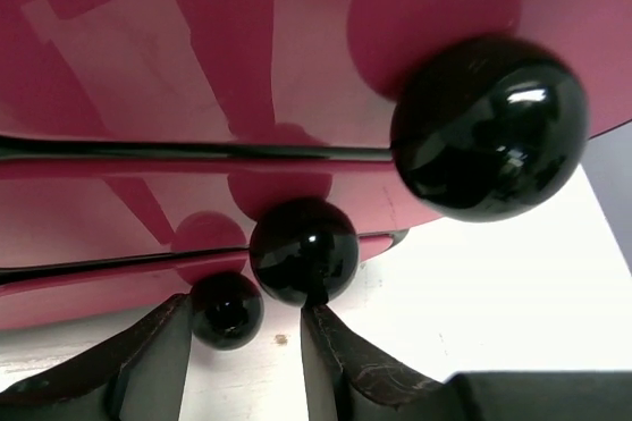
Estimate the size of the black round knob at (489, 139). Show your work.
Actual span: about 2.9 cm
Endpoints: (489, 36), (489, 220)
Span in the image = 220 - 36 = 184 px
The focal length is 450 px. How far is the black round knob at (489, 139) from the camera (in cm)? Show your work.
Depth = focal length * actual span / span in the image = 450 * 2.9 / 184 = 7.1 cm
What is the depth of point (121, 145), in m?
0.081
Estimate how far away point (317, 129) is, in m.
0.089
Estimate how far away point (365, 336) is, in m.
0.242
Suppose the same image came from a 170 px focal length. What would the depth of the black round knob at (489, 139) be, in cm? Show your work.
Depth = focal length * actual span / span in the image = 170 * 2.9 / 184 = 2.7 cm
